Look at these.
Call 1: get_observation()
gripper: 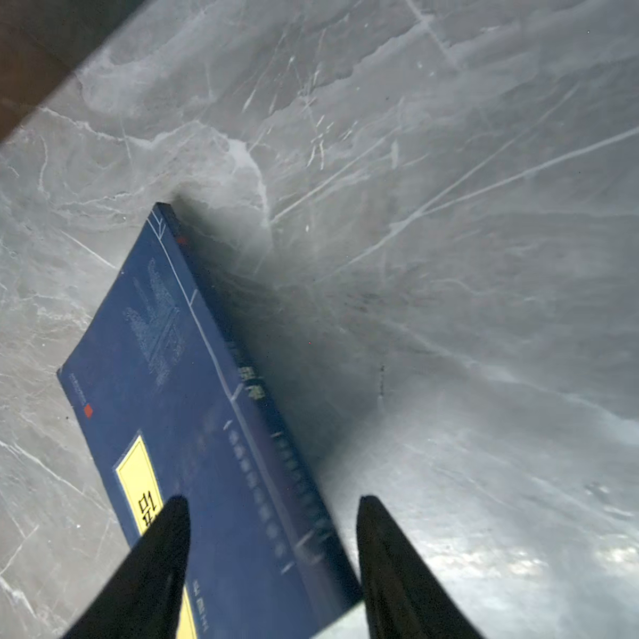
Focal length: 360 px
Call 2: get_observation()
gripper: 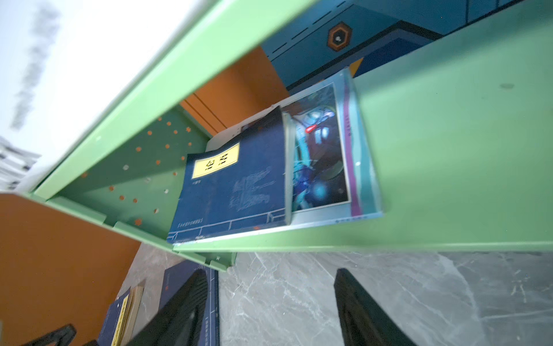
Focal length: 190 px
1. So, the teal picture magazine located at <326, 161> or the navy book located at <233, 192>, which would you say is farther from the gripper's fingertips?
the navy book
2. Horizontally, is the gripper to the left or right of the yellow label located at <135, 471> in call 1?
right
